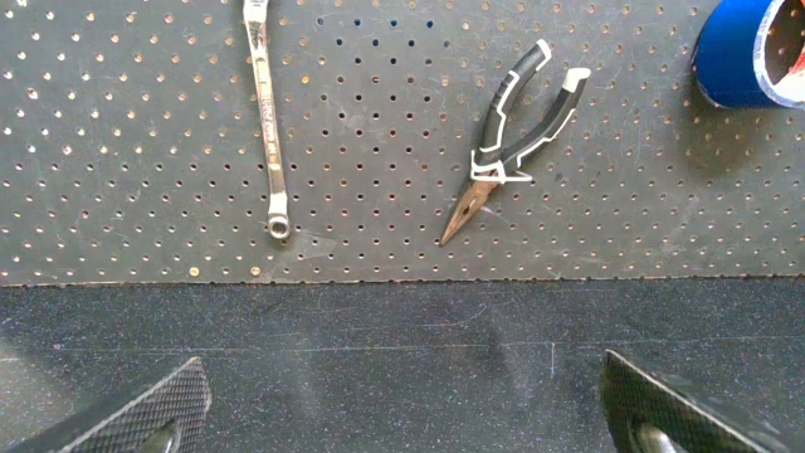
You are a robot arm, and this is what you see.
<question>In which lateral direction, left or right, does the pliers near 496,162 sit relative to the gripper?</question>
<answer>right</answer>
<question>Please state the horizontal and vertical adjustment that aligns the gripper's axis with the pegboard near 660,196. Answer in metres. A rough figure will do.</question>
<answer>0.21 m right; 0.06 m down</answer>
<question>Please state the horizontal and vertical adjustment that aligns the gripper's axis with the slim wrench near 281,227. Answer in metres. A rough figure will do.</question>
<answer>0.11 m left; 0.08 m down</answer>
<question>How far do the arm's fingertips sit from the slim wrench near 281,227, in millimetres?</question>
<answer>261 mm</answer>
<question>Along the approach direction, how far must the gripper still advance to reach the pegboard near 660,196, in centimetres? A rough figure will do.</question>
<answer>26 cm</answer>
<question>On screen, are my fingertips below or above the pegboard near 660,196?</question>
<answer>below</answer>
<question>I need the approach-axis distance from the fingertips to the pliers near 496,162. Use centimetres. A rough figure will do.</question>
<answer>24 cm</answer>
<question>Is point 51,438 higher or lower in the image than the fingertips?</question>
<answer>lower</answer>
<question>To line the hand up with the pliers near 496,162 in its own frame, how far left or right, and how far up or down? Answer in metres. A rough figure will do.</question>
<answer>0.06 m right; 0.02 m down</answer>
